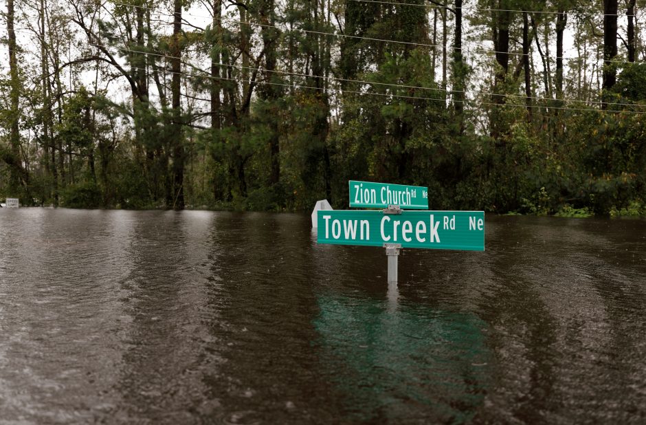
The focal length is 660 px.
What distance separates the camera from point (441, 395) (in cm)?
354

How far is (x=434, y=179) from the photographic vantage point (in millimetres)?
29312

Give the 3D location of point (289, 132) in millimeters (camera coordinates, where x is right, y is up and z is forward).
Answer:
(-1673, 4018, 33125)

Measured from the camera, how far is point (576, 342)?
188 inches

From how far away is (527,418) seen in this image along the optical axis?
321 centimetres

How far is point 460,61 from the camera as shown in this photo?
29391 mm

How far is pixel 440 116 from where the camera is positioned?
28188 mm

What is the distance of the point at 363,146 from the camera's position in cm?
3014

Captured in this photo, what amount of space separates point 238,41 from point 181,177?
33.0ft

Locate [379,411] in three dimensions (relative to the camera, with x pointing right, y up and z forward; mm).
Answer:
(278, -988, 3279)

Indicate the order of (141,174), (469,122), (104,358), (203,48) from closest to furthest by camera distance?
(104,358) < (469,122) < (203,48) < (141,174)

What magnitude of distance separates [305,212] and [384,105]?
260 inches

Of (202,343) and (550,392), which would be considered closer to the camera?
(550,392)

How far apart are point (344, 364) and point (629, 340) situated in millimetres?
2216

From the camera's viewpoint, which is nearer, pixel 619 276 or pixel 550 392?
pixel 550 392

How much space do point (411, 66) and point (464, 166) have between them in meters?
4.98

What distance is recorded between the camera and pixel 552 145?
27.9m

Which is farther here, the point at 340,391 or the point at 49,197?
the point at 49,197

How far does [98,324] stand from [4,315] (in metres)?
1.02

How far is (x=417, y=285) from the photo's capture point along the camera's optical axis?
7590 millimetres

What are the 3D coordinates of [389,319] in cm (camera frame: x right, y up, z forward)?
(56, -90, 555)

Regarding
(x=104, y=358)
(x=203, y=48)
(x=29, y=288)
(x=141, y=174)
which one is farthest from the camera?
(x=141, y=174)

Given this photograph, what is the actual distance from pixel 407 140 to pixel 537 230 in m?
12.0
